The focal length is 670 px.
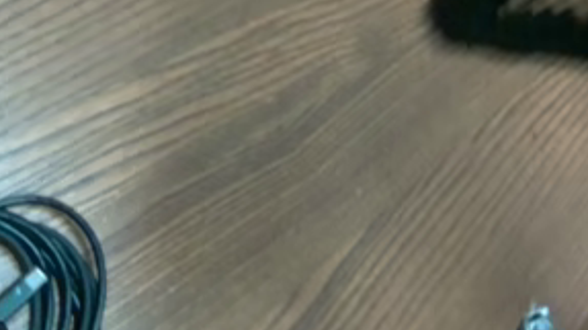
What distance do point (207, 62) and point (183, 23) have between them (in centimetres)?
3.1

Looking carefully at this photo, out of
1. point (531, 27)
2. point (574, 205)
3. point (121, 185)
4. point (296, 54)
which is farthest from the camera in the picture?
point (574, 205)

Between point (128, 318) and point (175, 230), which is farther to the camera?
point (175, 230)

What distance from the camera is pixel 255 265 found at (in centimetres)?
41.0

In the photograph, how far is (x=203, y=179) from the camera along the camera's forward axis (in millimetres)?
409

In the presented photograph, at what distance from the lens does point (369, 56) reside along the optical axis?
1.707 ft

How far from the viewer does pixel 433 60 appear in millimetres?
561

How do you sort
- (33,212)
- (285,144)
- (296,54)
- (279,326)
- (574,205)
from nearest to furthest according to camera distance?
(33,212), (279,326), (285,144), (296,54), (574,205)

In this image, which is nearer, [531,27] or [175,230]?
[531,27]

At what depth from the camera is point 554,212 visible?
58.6 centimetres

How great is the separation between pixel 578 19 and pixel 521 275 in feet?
1.324

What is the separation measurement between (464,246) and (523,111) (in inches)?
6.50

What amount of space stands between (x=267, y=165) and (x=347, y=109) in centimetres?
8.8

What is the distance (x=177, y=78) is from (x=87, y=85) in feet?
0.193

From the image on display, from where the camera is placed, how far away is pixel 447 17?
185 millimetres

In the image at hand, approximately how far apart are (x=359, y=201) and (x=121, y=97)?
0.180 meters

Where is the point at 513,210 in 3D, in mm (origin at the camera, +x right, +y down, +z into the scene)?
(180, 36, 558)

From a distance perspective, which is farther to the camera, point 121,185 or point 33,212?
point 121,185

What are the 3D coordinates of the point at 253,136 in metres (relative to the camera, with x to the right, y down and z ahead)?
(-0.027, -0.019, 0.437)

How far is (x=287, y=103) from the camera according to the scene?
462mm

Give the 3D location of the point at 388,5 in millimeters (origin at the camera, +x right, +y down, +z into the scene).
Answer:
(78, -133, 551)

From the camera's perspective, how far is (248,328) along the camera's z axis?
1.299ft

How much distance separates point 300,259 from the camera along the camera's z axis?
1.410 feet
